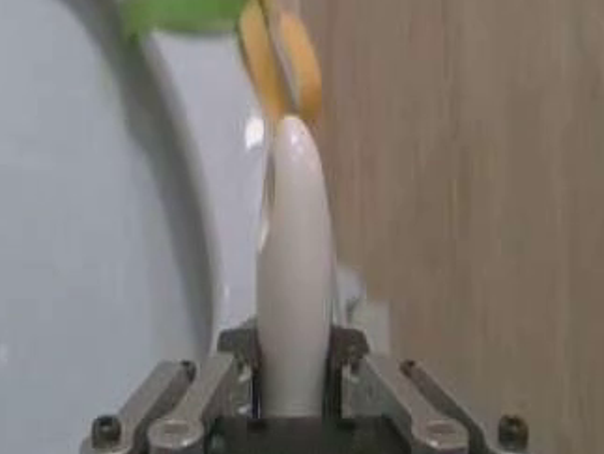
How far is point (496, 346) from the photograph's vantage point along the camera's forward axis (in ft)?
2.167

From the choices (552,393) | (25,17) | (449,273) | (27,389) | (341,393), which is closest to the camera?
(341,393)

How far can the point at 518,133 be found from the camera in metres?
0.651

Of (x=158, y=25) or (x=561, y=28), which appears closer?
(x=158, y=25)

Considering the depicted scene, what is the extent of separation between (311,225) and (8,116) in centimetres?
26.4

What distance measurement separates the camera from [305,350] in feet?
0.584

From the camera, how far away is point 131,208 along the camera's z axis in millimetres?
398

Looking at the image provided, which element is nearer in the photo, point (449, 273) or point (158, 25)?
point (158, 25)

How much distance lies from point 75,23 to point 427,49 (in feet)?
1.530

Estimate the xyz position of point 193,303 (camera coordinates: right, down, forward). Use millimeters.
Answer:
(-71, 36, 389)

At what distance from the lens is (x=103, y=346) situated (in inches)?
14.47

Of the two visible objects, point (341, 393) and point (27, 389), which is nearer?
point (341, 393)

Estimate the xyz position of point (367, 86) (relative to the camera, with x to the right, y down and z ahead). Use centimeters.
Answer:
(8.7, -14.4, 82.3)

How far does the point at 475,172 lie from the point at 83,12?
45.0 cm

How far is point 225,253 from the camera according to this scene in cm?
35.5

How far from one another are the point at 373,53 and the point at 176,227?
487mm

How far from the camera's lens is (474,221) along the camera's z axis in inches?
27.09

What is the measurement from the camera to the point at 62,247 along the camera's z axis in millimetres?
367

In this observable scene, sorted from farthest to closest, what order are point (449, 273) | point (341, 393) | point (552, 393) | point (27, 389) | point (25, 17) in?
1. point (449, 273)
2. point (552, 393)
3. point (25, 17)
4. point (27, 389)
5. point (341, 393)

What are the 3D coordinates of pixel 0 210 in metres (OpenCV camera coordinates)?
(-0.178, -0.007, 0.348)

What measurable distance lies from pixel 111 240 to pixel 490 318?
43.3 centimetres

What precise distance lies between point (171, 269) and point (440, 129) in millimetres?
431

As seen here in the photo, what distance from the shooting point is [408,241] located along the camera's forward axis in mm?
758
